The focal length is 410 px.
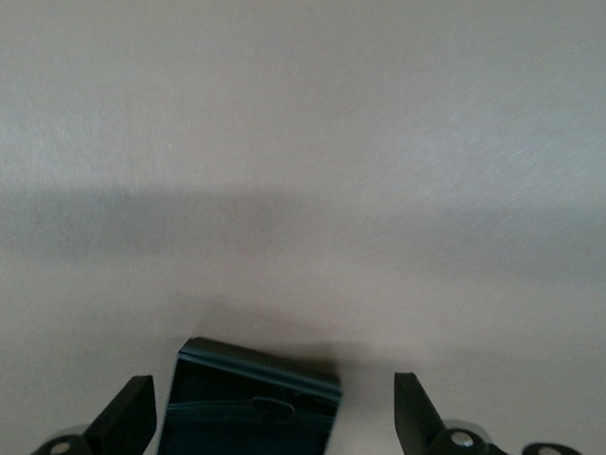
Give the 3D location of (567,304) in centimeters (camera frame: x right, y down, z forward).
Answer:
(11.3, 3.3, 17.2)

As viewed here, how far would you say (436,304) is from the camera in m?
0.175

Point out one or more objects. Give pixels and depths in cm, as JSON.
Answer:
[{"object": "phone", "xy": [249, 421], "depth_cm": 16.6}]

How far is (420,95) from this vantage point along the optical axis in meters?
0.167

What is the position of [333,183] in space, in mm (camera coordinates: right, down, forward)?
(13, -19, 172)

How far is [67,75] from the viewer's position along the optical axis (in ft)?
0.569

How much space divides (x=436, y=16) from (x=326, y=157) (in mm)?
72

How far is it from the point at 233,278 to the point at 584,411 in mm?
164

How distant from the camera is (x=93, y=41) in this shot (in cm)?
17.2

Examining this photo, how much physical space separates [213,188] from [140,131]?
0.040m

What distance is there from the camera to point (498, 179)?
0.554ft

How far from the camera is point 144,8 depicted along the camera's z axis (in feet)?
0.556

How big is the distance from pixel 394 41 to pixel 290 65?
0.043 m

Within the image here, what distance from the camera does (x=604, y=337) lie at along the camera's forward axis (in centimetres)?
17.2

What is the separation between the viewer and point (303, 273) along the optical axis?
17.6 centimetres
